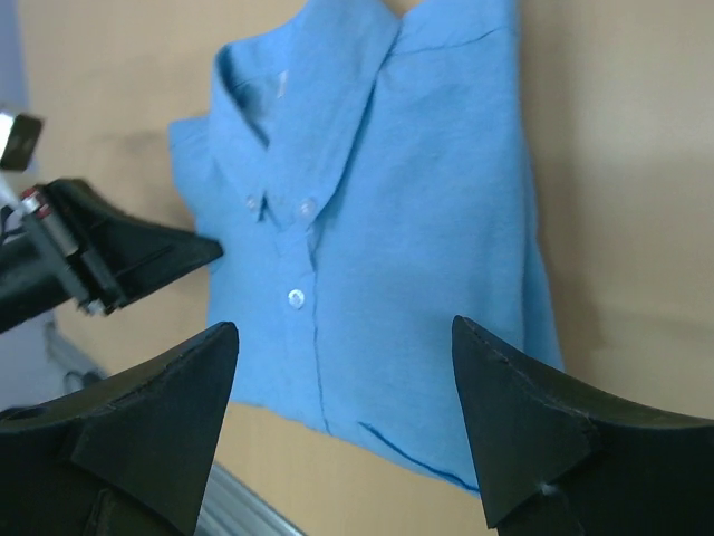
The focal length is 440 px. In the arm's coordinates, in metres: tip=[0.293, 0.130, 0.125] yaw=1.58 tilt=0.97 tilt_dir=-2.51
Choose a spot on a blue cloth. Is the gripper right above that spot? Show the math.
Blue cloth: at (353, 166)
Going straight down, the gripper lands at: (444, 296)
Offset right in the image ≈ -0.053 m
Offset up in the image ≈ 0.060 m
Image right, in the arm's axes = (cos(yaw), sin(yaw)) = (cos(1.58), sin(1.58)) = (-0.009, 1.000)
Image up, in the arm's axes = (-sin(yaw), cos(yaw)) = (-1.000, -0.009)
Move = offset right × image right + offset up × image up = -0.053 × (-0.009, 1.000) + 0.060 × (-1.000, -0.009) = (-0.060, -0.054) m
Target = tip + move = (0.293, 0.130) + (-0.060, -0.054) = (0.233, 0.076) m
Length of the move = √((-0.060)² + (-0.054)²) = 0.081 m
Lined up (within 0.02 m)? 0.081 ≥ 0.02, so no
